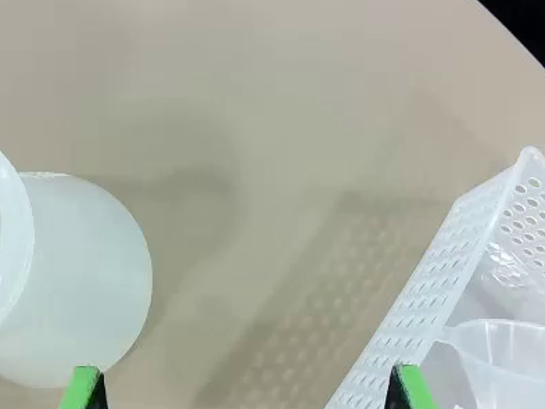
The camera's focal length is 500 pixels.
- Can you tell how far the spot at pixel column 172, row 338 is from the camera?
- Around 24.9cm
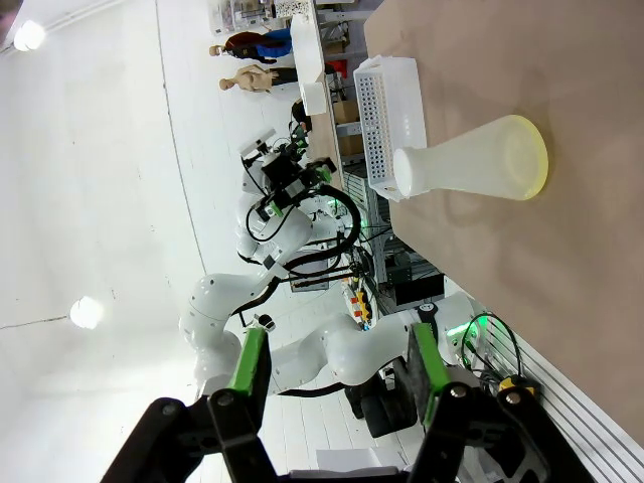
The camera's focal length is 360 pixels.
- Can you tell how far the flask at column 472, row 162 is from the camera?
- Around 32.9cm
